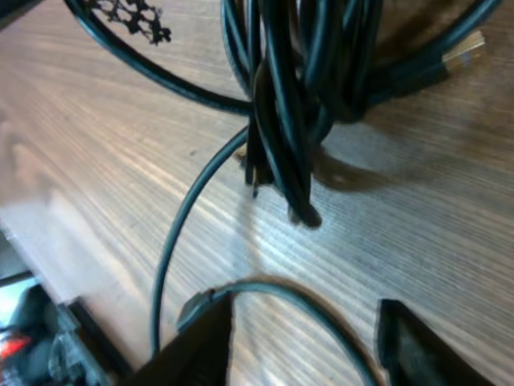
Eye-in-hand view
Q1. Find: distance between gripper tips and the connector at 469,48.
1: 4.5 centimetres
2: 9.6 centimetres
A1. 2

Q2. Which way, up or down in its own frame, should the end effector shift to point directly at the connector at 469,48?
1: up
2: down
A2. 1

